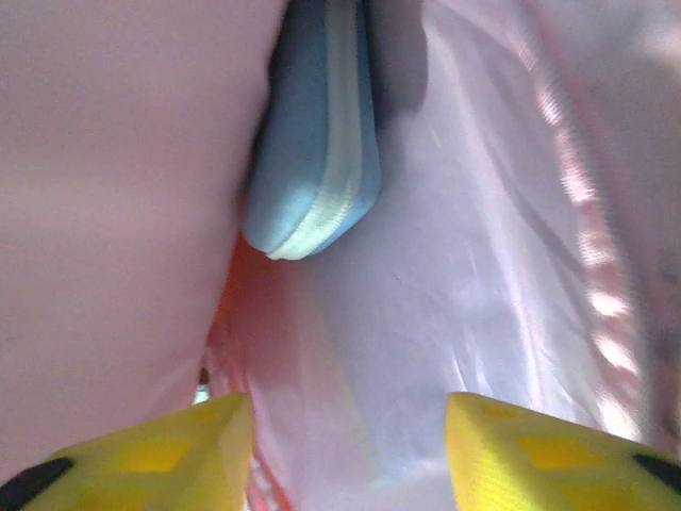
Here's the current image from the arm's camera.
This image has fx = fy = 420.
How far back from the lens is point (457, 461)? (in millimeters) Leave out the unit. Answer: 85
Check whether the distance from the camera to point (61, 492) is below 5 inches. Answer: yes
